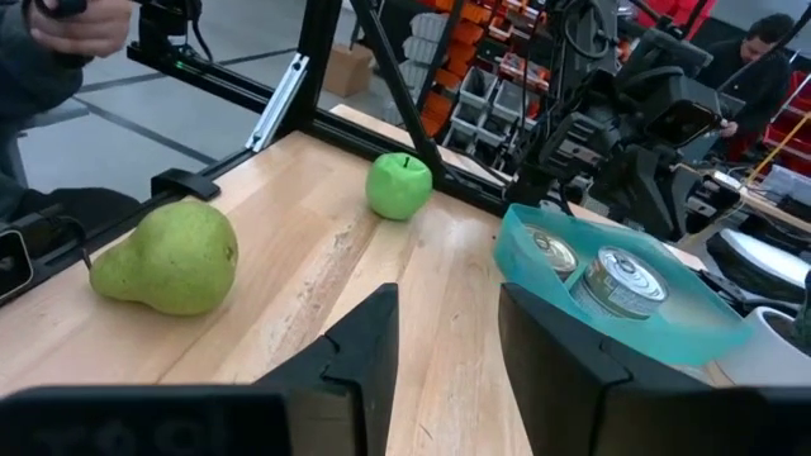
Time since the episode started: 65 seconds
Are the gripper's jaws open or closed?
They are open.

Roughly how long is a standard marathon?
About 42 kilometres.

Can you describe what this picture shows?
A black gripper reaches over a wooden table holding a green pear, a green apple and a teal container with cans in it, with robot equipment, storage bins and people around it.

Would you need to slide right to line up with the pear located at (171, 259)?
no

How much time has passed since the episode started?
65 seconds have passed since the episode started.

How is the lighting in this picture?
Fairly even indoor lighting.

